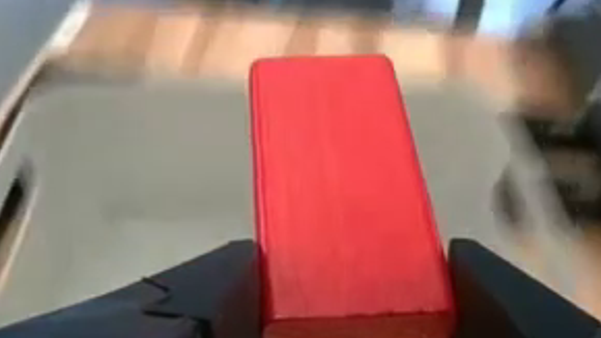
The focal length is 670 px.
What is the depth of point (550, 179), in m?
0.33
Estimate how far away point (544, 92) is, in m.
0.41
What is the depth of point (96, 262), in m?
0.29
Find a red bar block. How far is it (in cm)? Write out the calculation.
Position in the image: (357, 291)
Endpoints: (258, 229), (434, 221)
Span in pixels = √((434 − 258)² + (229 − 221)²) = 176 px
Actual span ≈ 2.8 cm
Distance from the camera = focal length × actual span ÷ span in pixels = 670 × 2.8 ÷ 176 = 10.7 cm
